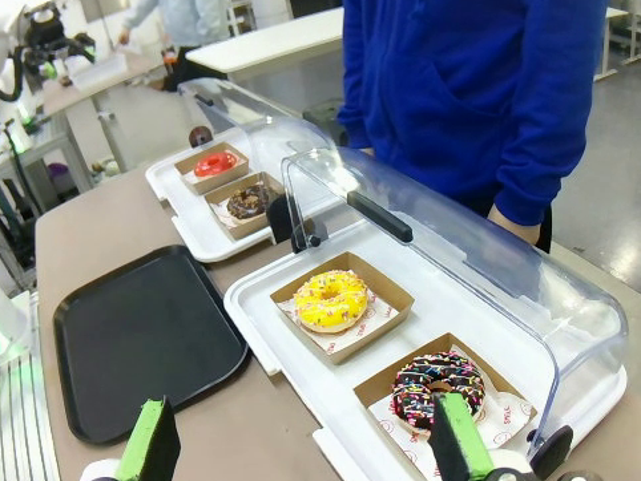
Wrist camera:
### So how far away from us is point <24, 384> in this picture? Tell me briefly.
Somewhere near 74.1 centimeters.

### So how far away from us is point <129, 413> in this picture? Tell me briefly.
Somewhere near 53.7 centimeters.

### So how far away from us is point <299, 192> in this picture? Tell me briefly.
Somewhere near 67.3 centimeters.

### So how far away from us is point <605, 477> in this picture? Tell me briefly.
Somewhere near 36.3 centimeters.

### So how far away from us is point <556, 108> in this picture? Tell me briefly.
Somewhere near 49.9 centimeters.

